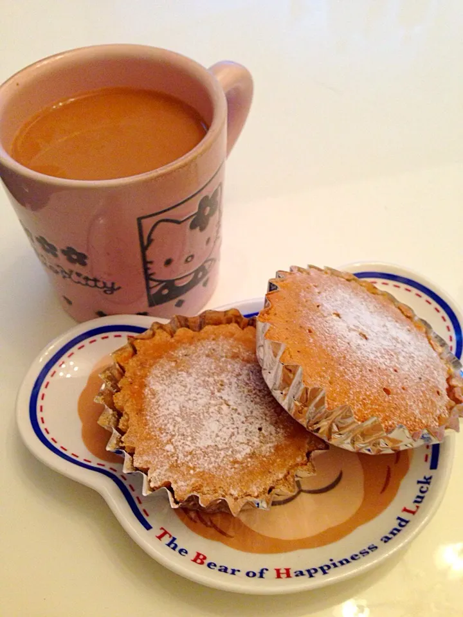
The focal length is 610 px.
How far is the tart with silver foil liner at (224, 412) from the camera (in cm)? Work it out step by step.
Opposite edges: (154, 323), (262, 508)
Real size ≈ 7.1 cm
Size in the image = √((262 − 154)² + (508 − 323)²) = 214 px
Distance = focal length × real size / size in the image = 610 × 7.1 / 214 = 20.2 cm
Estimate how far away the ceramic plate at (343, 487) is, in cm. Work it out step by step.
Opposite edges: (22, 440), (453, 440)
Real size ≈ 13.8 cm
Size in the image = 453 − 22 = 431 px
Distance = focal length × real size / size in the image = 610 × 13.8 / 431 = 19.5 cm
